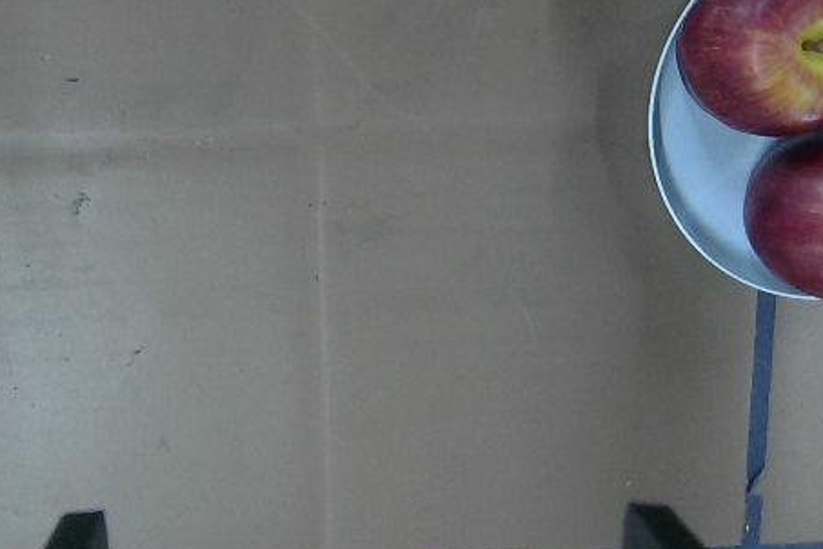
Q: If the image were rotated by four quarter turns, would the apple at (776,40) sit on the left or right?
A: Right.
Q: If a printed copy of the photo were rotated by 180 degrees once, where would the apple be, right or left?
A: Left.
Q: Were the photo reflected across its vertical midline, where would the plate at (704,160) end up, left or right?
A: Left.
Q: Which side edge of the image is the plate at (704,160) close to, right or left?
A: Right.
